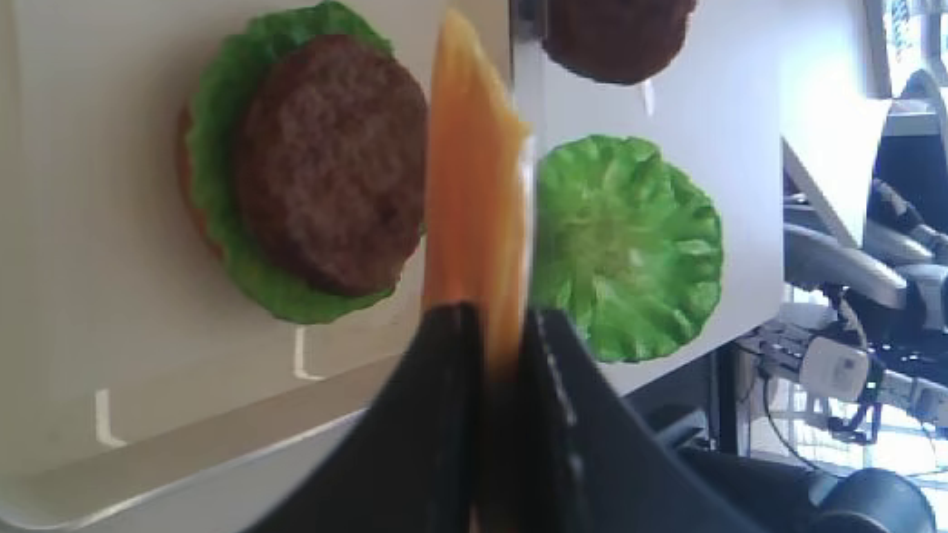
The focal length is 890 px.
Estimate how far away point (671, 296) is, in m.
0.447
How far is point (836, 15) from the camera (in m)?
1.199
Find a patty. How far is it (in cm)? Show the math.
Position in the image: (330, 147)
Edges: (324, 288), (335, 34)
Span in the image = √((335 - 324)² + (288 - 34)²) = 254 px
True span ≈ 8.8 cm
Depth = focal length × true span / span in the image = 890 × 8.8 / 254 = 30.8 cm
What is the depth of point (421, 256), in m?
0.408
